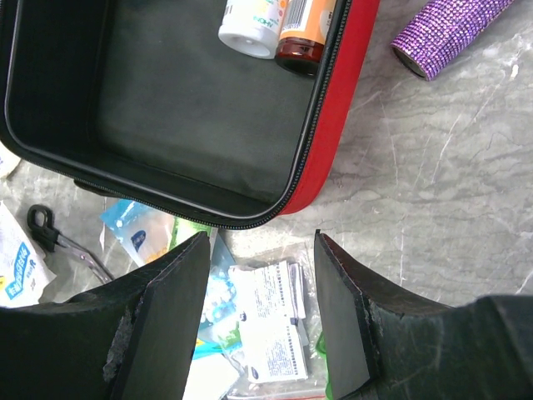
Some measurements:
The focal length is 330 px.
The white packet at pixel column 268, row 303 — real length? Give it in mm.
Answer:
93 millimeters
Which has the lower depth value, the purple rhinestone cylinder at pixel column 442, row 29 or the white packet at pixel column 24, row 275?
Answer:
The purple rhinestone cylinder
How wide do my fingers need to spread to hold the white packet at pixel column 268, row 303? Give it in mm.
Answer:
48 millimeters
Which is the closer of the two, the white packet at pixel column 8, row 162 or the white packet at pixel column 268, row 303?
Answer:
The white packet at pixel column 268, row 303
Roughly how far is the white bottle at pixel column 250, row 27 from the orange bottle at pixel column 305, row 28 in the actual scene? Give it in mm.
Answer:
38 millimeters
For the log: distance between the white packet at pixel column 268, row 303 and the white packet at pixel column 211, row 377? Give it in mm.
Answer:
104 millimeters
